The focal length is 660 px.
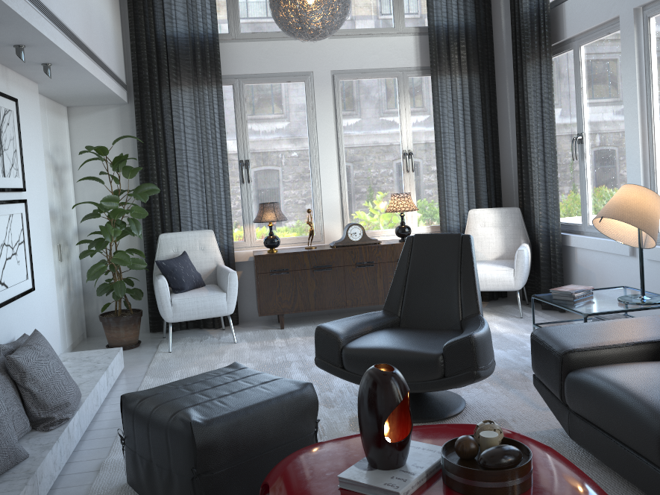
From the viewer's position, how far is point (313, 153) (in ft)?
18.4

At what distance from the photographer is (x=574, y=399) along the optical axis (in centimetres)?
256

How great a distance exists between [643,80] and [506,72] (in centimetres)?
184

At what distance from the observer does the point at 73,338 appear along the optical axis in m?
5.07

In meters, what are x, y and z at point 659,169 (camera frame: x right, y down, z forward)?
(2.03, -0.48, 4.05)

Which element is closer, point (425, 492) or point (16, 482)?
point (425, 492)

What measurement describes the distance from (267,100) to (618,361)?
374cm

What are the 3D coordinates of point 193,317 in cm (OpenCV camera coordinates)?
(-98, 50, 480)

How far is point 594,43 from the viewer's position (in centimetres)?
462

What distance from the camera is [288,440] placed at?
248 cm

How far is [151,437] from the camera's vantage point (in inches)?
94.4

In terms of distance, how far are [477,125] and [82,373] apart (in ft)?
12.2

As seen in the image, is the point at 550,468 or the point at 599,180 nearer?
the point at 550,468

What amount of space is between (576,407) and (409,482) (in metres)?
1.09

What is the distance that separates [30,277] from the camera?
3.74 metres

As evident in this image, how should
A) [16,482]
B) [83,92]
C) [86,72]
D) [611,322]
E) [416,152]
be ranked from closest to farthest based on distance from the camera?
[16,482], [611,322], [86,72], [83,92], [416,152]

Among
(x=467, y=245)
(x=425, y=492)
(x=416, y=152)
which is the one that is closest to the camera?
(x=425, y=492)

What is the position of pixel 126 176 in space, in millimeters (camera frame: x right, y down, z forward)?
(-1455, -510, 4707)

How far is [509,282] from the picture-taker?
5.07 meters

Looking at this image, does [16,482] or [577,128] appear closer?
[16,482]

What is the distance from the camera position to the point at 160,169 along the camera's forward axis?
5.32 m

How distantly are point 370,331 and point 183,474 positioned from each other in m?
1.37

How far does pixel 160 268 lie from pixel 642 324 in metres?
3.32
